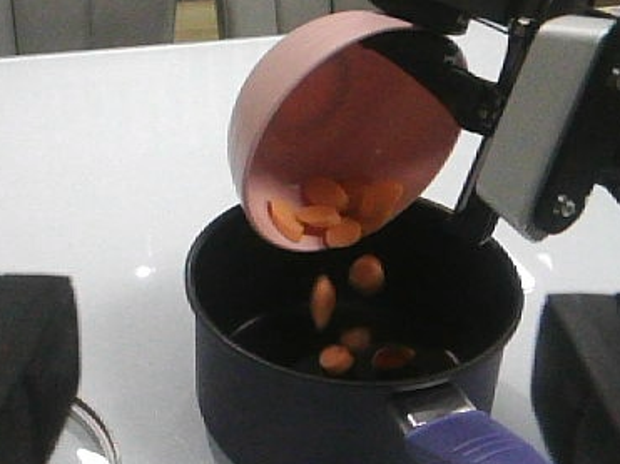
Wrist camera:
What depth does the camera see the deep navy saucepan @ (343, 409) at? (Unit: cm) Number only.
36
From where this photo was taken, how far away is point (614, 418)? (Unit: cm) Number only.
8
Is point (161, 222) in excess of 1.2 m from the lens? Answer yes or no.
No
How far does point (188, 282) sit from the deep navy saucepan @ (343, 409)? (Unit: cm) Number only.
10
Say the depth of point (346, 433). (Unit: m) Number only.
0.37
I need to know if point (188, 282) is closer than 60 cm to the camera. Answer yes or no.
Yes
